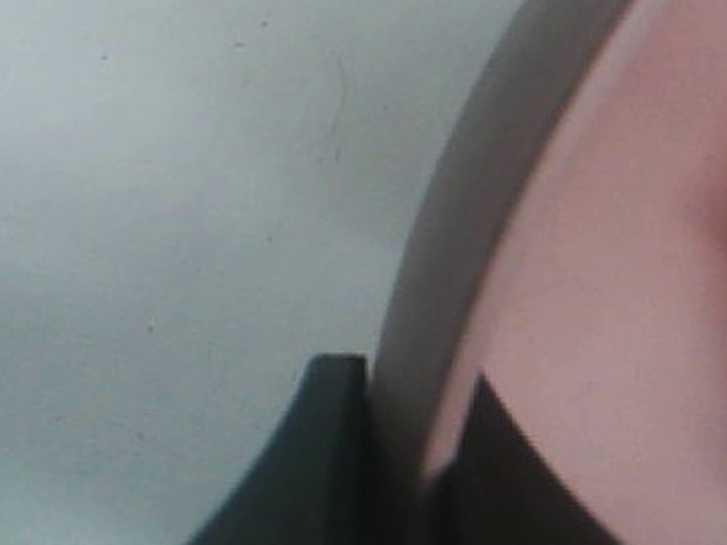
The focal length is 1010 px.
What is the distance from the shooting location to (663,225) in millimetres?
118

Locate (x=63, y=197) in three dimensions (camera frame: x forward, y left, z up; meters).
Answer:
(0.228, 0.067, 0.017)

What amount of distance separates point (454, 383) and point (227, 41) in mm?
162

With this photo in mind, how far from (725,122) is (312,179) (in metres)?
0.153

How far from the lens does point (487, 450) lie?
0.094 meters

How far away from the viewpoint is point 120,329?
24.9 centimetres

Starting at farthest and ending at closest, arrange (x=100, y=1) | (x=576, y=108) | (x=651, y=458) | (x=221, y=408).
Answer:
(x=221, y=408), (x=100, y=1), (x=651, y=458), (x=576, y=108)

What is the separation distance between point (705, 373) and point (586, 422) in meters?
0.019

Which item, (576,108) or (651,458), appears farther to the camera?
(651,458)

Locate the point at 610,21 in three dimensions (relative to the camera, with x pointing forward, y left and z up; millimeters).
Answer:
(77, -19, 20)

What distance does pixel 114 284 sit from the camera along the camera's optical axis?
0.243m

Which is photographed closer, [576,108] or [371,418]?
[576,108]

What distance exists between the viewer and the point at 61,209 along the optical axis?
0.229 metres

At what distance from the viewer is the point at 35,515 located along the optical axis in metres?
0.260

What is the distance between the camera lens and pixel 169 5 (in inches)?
8.68

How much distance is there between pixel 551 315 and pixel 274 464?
0.038 meters

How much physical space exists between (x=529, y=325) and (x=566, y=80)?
1.57 inches

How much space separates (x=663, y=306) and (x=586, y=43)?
0.174 ft

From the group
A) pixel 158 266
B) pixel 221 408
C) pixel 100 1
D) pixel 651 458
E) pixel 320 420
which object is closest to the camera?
pixel 320 420

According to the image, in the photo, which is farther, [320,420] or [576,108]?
[320,420]

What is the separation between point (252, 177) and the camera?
250 mm

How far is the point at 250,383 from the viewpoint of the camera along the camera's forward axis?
27.7 cm

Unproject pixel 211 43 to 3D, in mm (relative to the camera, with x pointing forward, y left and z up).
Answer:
(229, 35, 53)
